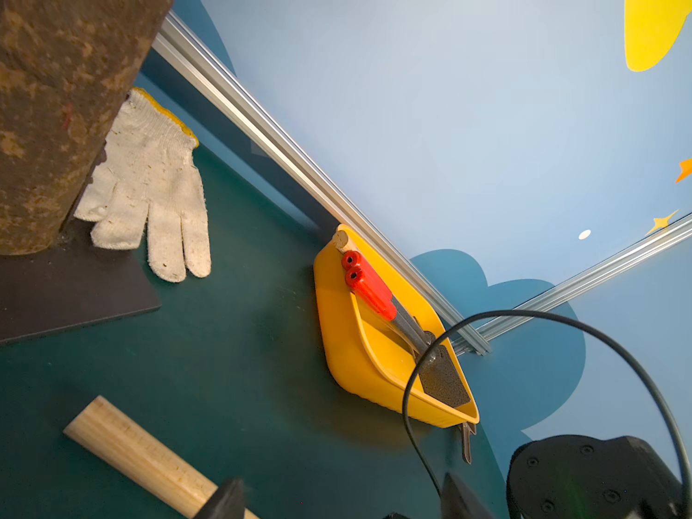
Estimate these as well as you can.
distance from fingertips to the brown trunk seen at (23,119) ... 7 inches
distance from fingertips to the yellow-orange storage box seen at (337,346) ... 9 inches
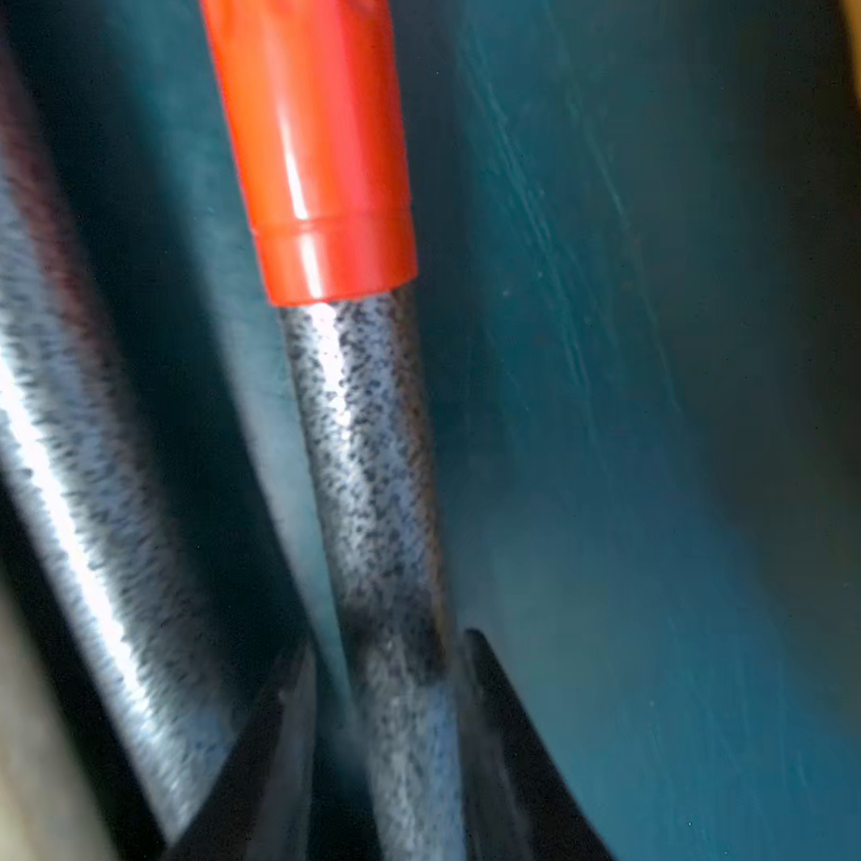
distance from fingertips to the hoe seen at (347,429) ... 2 inches
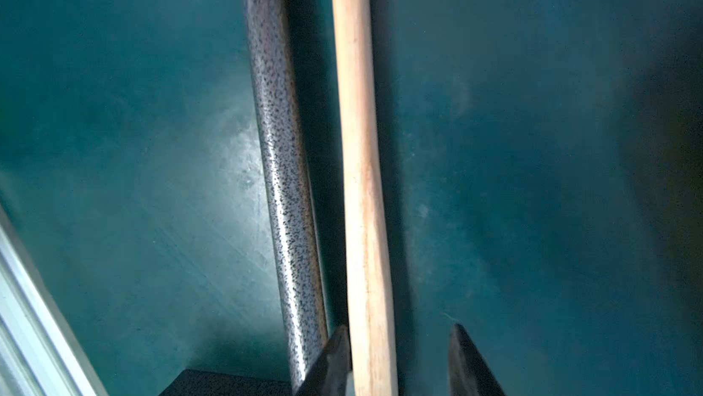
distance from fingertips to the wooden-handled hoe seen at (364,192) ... 3 inches
